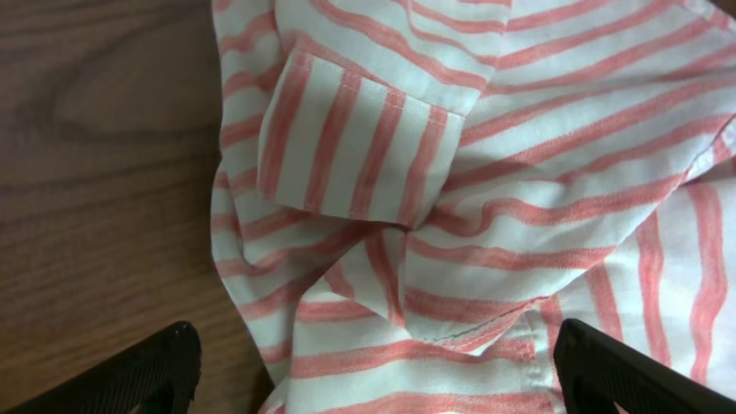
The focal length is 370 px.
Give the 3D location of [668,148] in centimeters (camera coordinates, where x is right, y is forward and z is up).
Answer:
(13.0, 16.2, 2.6)

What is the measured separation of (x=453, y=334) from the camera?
14.2 centimetres

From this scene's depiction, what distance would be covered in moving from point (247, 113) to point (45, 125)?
11.5 cm

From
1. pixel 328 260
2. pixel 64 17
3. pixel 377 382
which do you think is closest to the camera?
pixel 377 382

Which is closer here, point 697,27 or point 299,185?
point 299,185

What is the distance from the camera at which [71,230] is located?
18.2 cm

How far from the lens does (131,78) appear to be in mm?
197

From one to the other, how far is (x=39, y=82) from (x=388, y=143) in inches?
7.32

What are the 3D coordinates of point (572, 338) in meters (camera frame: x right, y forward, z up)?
(0.048, 0.089, -0.031)

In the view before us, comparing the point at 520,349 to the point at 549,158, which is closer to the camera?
the point at 520,349

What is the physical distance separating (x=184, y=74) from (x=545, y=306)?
21.3 cm

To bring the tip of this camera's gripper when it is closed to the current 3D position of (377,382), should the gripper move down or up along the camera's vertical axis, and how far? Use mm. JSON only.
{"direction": "down", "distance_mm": 37}

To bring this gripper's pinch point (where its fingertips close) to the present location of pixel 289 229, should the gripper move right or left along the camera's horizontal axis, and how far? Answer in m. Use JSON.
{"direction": "left", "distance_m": 0.037}

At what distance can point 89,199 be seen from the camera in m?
0.18

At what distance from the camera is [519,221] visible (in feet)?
0.51

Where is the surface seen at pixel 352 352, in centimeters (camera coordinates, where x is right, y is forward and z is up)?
(-0.8, 15.1, -5.8)

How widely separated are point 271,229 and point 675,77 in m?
0.22

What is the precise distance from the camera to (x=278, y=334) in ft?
0.56

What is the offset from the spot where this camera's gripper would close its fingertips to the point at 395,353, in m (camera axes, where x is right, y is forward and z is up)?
(0.011, 0.058, -0.026)

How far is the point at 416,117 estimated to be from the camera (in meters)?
0.17

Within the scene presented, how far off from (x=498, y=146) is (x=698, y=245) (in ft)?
0.31

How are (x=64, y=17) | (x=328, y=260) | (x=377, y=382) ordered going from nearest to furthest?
(x=377, y=382) → (x=328, y=260) → (x=64, y=17)

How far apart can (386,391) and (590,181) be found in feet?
0.42

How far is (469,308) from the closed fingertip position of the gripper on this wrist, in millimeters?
61

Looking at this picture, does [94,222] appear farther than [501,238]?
Yes

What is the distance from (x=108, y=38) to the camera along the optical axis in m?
0.20

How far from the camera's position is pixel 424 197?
0.557 feet
